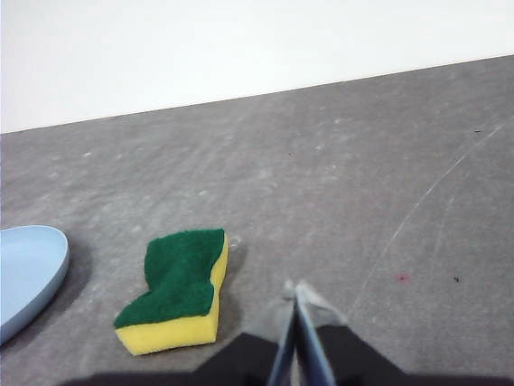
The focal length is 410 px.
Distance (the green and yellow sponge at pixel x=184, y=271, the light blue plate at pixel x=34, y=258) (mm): 211
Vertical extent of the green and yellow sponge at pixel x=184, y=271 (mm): 36
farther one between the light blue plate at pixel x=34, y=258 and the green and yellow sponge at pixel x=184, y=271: light blue plate
